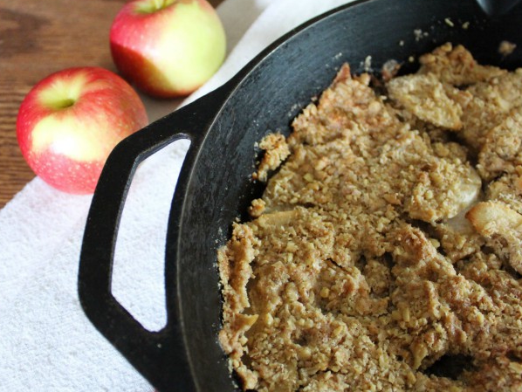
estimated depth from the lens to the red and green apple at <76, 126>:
523 mm.
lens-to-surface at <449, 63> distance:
539 mm.
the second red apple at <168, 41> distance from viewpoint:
560 mm.
